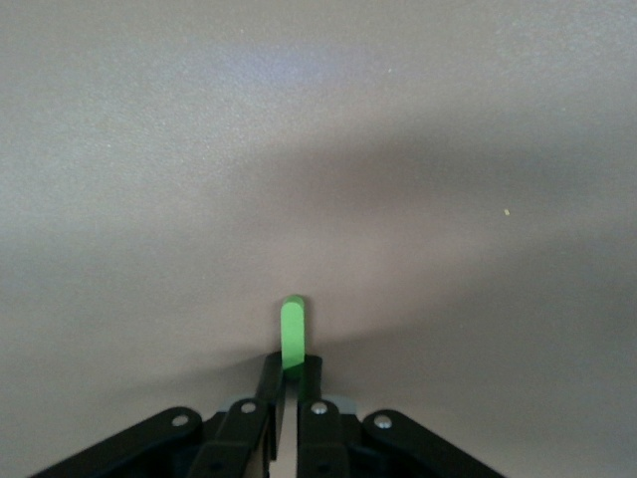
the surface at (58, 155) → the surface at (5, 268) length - 5 centimeters.
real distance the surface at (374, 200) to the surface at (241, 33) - 7 centimeters.
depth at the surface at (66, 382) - 17 centimeters.
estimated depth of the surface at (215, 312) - 15 centimeters.
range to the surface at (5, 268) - 15 centimeters.
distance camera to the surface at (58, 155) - 14 centimeters.
